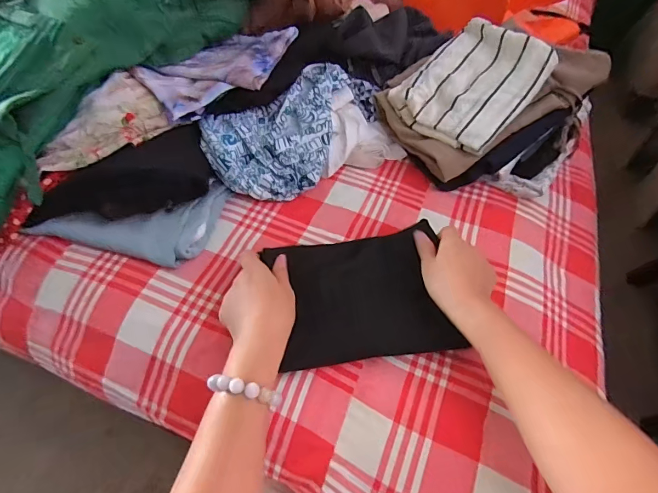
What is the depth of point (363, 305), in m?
0.46
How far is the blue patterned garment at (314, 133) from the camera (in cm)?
63.0
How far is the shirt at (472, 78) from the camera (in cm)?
63.3
